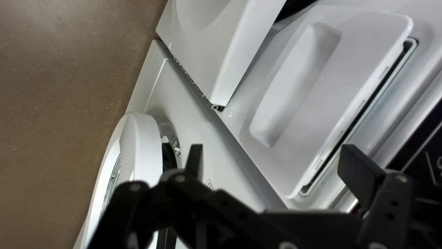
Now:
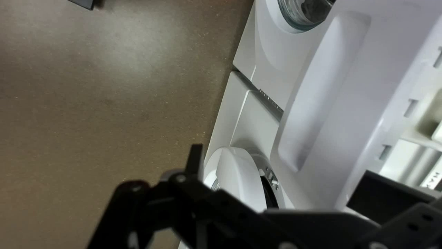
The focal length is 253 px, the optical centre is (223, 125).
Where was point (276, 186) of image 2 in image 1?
[179, 153]
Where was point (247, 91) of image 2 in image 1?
[164, 59]
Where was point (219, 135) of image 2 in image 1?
[135, 105]
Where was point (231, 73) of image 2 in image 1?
[153, 41]
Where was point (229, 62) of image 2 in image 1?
[152, 28]
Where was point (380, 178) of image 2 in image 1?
on the gripper
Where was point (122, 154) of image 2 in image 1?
[14, 118]
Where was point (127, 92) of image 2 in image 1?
[23, 44]
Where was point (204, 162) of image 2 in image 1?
[118, 134]
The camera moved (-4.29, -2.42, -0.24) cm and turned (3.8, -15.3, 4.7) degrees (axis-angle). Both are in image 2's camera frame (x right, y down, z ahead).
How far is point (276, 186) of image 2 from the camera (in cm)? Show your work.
In image 1: (179, 153)
Lens distortion: small
With the camera's turn undone = (179, 153) rotated by (-3.8, 15.3, -4.7) degrees = (250, 171)
Parallax in x = 250 - 276 = -26 px
Pixels from centre = 250 - 223 = 27 px
Depth = (focal length * move right - pixels from centre * move ahead) / parallax = (253 * (-4.29) - 27 * (-0.24)) / (-26) = (-1085.37 - (-6.48)) / (-26) = -1078.89 / (-26) = 41.5 cm
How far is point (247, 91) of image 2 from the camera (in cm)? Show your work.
In image 1: (164, 59)
Lens distortion: small
With the camera's turn undone = (164, 59) rotated by (-3.8, 15.3, -4.7) degrees = (229, 80)
Parallax in x = 229 - 247 = -18 px
Pixels from centre = 229 - 223 = 6 px
Depth = (focal length * move right - pixels from centre * move ahead) / parallax = (253 * (-4.29) - 6 * (-0.24)) / (-18) = (-1085.37 - (-1.44)) / (-18) = -1083.93 / (-18) = 60.2 cm
